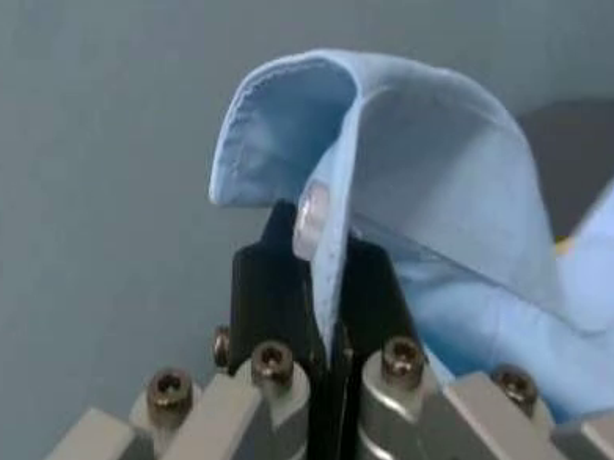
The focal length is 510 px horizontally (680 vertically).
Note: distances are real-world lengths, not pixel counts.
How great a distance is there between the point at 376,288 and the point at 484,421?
1.67 inches

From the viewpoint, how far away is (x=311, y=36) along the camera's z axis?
48.1 cm

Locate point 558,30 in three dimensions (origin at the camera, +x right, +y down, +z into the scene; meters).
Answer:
(0.293, -0.176, 0.642)

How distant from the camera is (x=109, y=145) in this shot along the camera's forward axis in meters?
0.389

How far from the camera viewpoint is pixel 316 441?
0.349 ft

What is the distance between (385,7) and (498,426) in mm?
487

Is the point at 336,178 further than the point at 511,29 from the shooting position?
No

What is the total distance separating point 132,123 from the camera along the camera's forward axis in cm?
39.5

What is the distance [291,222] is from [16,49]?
0.960 feet

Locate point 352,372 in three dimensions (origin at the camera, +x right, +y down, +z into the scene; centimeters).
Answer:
(0.9, 2.1, 10.3)

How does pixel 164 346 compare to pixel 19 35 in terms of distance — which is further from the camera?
pixel 164 346

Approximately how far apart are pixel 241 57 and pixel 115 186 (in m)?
0.135

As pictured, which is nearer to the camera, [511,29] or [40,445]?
[40,445]

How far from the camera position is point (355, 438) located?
0.351 ft

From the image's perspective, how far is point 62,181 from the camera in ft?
1.224

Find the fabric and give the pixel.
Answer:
(380, 173)

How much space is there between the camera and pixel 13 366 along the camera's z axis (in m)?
0.379

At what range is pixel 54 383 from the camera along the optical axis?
0.400 meters
